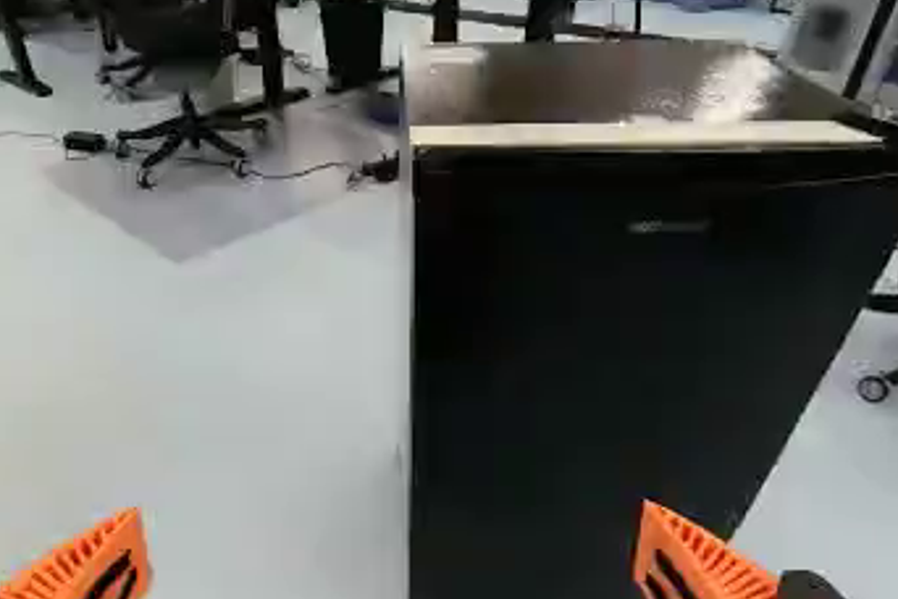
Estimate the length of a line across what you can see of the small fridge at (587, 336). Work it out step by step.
Actual span ≈ 45.9 cm
Edge pixels: (411, 338), (847, 335)
Span in the image = √((847 − 411)² + (338 − 335)²) = 436 px
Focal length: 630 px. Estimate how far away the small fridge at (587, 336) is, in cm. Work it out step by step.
Distance = focal length × actual span / span in the image = 630 × 45.9 / 436 = 66.3 cm
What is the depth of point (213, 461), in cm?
132.5
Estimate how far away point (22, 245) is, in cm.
207.4
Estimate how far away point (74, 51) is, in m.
4.123
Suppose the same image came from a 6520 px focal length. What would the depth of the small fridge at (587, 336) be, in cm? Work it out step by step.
Distance = focal length × actual span / span in the image = 6520 × 45.9 / 436 = 686.4 cm
